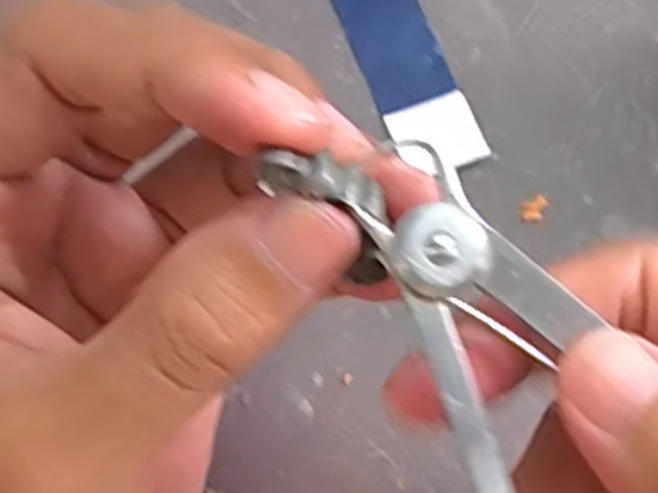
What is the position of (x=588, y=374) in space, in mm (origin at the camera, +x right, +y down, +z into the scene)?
(35, 17, 121)

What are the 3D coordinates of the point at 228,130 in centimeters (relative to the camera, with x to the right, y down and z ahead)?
(-1.3, -1.6, 12.1)

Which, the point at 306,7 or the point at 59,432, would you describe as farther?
the point at 306,7

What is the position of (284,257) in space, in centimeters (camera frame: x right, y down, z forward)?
(-0.6, 0.2, 12.9)

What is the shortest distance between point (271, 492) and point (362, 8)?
0.403ft

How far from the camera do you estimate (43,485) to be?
0.425 feet

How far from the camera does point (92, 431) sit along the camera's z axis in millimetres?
128

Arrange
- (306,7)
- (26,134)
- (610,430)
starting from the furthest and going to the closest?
(306,7) → (26,134) → (610,430)

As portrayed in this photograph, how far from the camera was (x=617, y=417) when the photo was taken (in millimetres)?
117

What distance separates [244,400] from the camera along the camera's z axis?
203 mm

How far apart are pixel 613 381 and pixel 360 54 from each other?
13.3 centimetres

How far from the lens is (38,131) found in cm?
14.0

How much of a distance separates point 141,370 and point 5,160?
42 millimetres

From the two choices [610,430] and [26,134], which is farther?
[26,134]

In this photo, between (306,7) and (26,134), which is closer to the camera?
(26,134)

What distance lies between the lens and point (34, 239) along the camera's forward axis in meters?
0.155

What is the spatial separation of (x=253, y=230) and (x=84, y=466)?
0.135ft

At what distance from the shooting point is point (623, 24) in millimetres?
228

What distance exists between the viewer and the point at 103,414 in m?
0.128

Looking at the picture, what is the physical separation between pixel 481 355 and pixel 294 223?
3.4 centimetres

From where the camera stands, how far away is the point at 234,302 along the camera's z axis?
12.8 centimetres

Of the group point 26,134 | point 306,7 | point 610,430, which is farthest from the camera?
point 306,7

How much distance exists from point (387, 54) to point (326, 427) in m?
0.095
